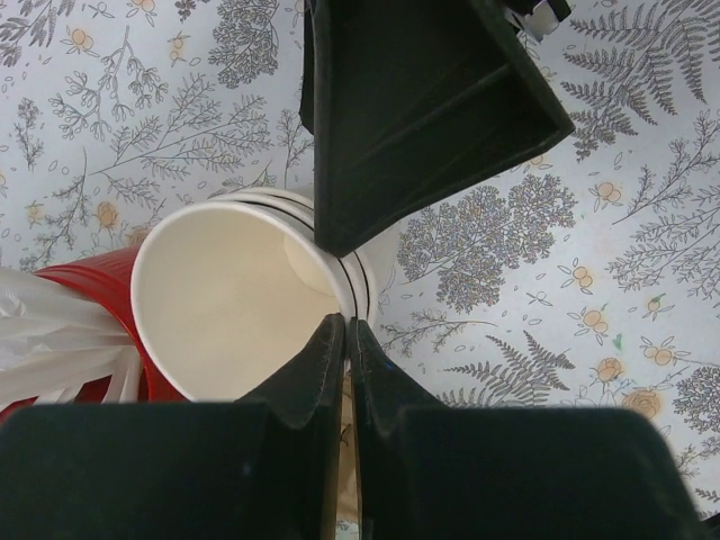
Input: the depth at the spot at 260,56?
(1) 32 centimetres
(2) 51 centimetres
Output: (1) 32 centimetres
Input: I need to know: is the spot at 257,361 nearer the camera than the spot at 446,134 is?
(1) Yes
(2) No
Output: (2) No
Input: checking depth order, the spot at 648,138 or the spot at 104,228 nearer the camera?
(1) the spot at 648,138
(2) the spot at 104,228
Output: (1) the spot at 648,138
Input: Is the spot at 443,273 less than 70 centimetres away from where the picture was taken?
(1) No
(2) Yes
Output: (2) Yes
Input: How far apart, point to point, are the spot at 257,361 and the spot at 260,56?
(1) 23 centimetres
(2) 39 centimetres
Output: (1) 23 centimetres
